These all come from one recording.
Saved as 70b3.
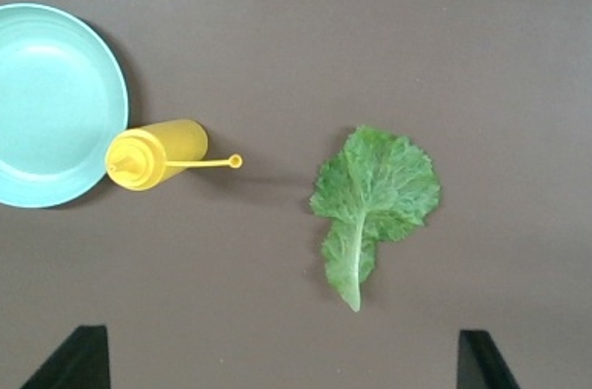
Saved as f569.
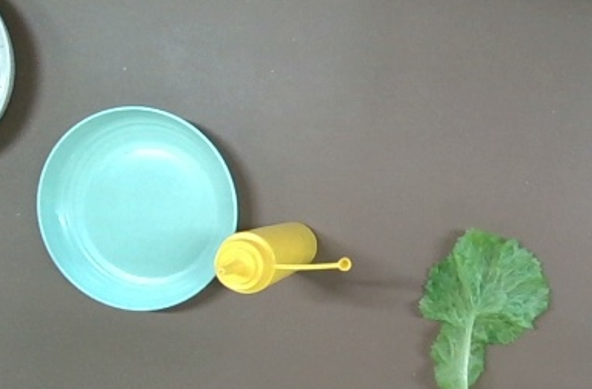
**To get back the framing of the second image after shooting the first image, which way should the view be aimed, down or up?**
up

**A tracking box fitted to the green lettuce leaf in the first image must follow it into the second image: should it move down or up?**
down

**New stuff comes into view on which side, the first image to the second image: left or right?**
left

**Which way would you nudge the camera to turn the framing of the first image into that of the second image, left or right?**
left

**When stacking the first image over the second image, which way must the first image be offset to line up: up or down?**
down

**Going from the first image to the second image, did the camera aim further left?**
yes

